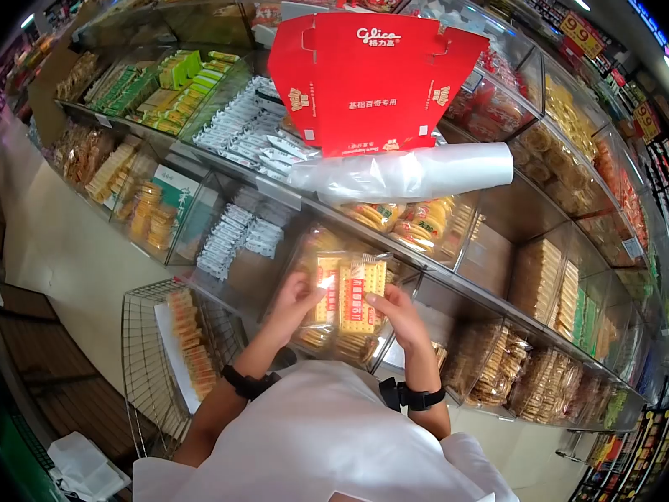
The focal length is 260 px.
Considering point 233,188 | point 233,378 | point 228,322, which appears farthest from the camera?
point 228,322

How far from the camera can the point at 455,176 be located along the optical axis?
382mm

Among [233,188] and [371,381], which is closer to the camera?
[371,381]

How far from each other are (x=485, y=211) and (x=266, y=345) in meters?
0.655

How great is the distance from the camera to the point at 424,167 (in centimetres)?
40.0

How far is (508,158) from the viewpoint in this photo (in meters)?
0.351

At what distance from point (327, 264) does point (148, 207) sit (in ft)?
2.101

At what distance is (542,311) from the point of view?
48.1cm

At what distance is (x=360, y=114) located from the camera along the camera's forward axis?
357 millimetres

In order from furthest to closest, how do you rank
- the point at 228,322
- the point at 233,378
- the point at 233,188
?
the point at 228,322, the point at 233,188, the point at 233,378

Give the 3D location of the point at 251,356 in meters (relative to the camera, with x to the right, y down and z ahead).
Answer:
(-0.121, 0.153, 0.340)

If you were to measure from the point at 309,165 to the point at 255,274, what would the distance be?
0.500 m

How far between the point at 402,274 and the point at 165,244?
27.73 inches

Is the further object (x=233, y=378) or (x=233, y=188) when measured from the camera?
(x=233, y=188)

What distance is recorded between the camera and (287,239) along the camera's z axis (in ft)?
2.639

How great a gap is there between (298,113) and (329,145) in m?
0.078

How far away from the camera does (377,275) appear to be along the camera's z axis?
1.281 feet

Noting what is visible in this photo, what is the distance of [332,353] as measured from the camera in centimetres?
61.2

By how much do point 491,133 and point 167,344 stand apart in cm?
117.9

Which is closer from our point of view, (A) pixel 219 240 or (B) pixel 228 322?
(A) pixel 219 240

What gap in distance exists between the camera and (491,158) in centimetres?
35.6

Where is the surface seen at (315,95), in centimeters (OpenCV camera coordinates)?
(-2.7, -22.5, 32.3)

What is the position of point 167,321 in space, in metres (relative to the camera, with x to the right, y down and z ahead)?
(-0.611, 0.253, 0.770)
